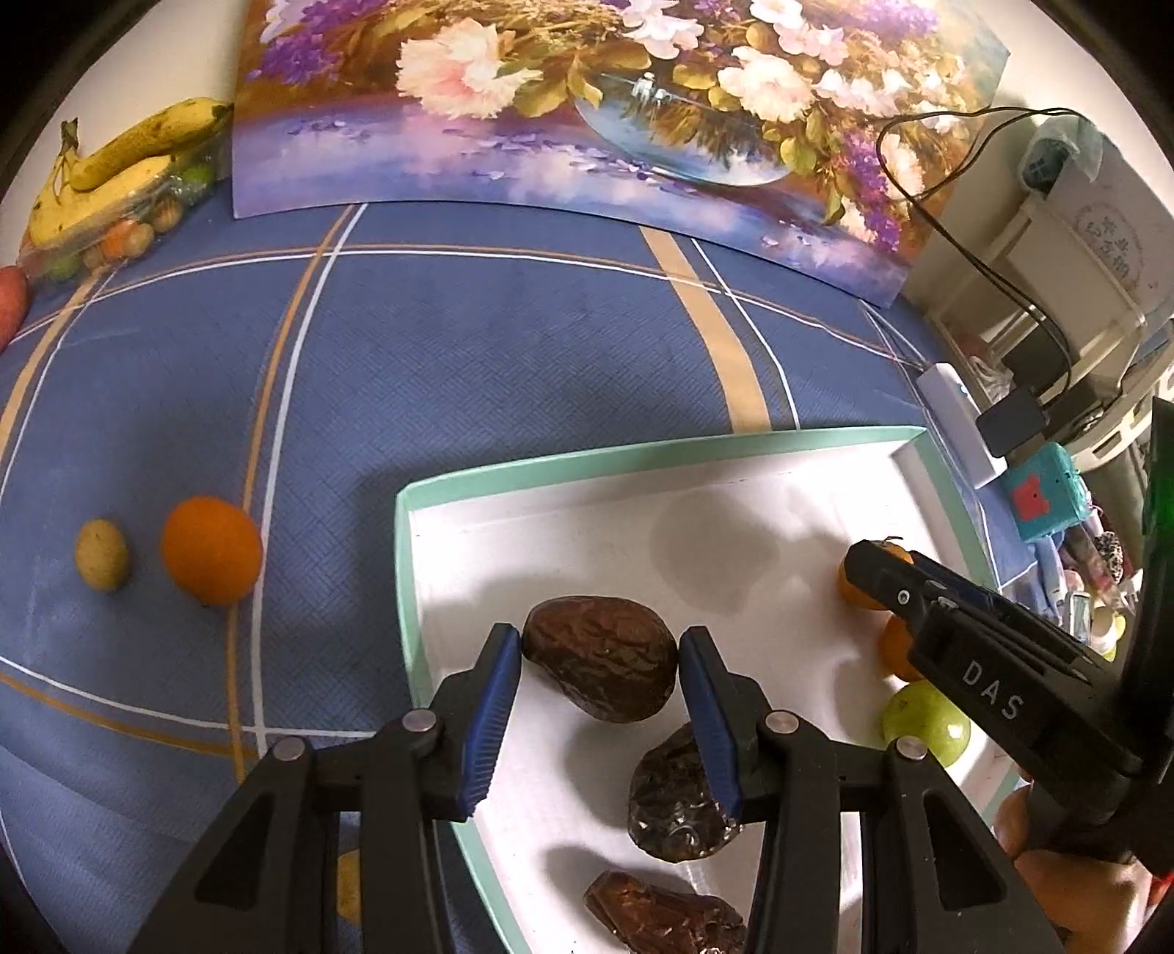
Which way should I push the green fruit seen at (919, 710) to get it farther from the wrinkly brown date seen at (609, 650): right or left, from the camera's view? right
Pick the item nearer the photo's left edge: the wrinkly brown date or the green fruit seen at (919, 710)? the wrinkly brown date
